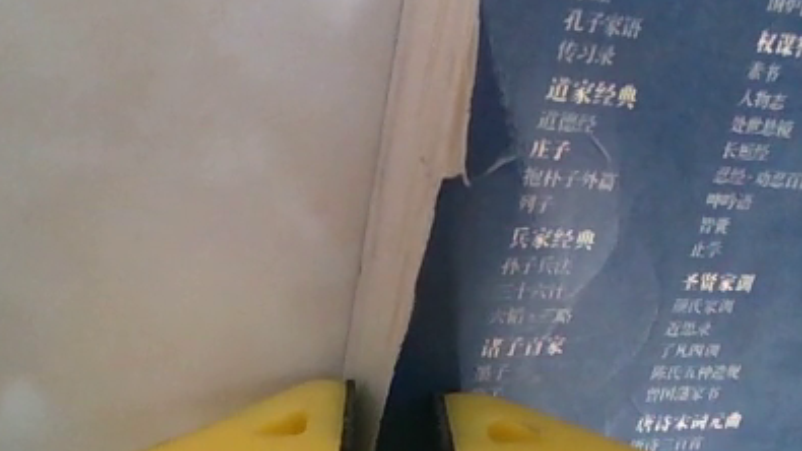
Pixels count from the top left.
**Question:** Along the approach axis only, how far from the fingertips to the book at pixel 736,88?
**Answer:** 23 mm.

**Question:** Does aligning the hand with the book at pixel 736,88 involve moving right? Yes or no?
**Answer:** Yes.

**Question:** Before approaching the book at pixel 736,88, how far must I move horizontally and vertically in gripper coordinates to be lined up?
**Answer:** Right 41 mm and up 34 mm.

